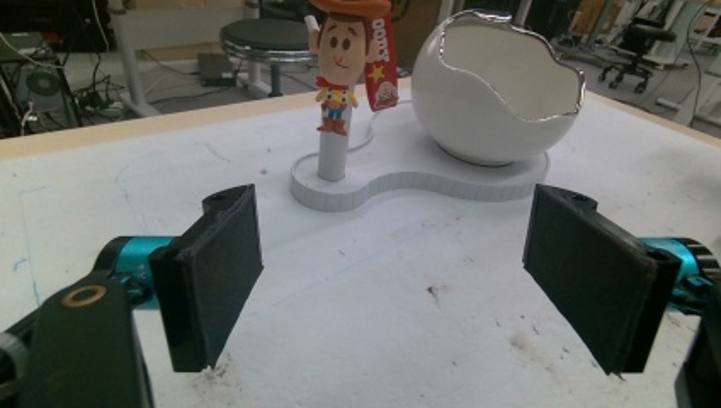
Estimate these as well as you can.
- need distance the spot at 58,33 to the spot at 145,97
Use centimetres.
- approx. 71 cm
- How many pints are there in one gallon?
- There are eight pints in one gallon.
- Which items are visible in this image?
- Cowboy figure, red tag, white bowl, stand, table, gripper jaws, stool, wheeled chair
- Is the separation between the spot at 371,274 and the camera under 40 cm?
- yes
- Which of the two, the spot at 58,33 or the figurine seen at 347,51, is further from the camera?
- the spot at 58,33
- What is the Euclidean distance between the figurine seen at 347,51 and the spot at 371,274 (centimetres)?
- approx. 12 cm
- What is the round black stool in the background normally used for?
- Sitting on
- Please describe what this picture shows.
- Between the two black jaws of a gripper, a white table holds a cowboy figure on a post and a round white bowl with a jagged silver rim, with a cluttered workspace behind.
